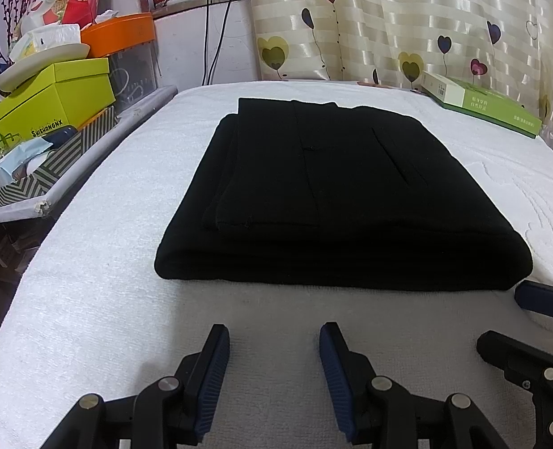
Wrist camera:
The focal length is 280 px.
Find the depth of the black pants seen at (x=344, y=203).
5.4 inches
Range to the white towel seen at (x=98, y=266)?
6.1 inches
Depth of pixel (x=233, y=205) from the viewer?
5.5 inches
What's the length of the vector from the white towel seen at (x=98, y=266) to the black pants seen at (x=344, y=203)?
6.2 inches
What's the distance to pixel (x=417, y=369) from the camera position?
4.0 inches
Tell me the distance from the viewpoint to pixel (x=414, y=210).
5.1 inches
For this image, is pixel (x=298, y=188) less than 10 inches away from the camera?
Yep
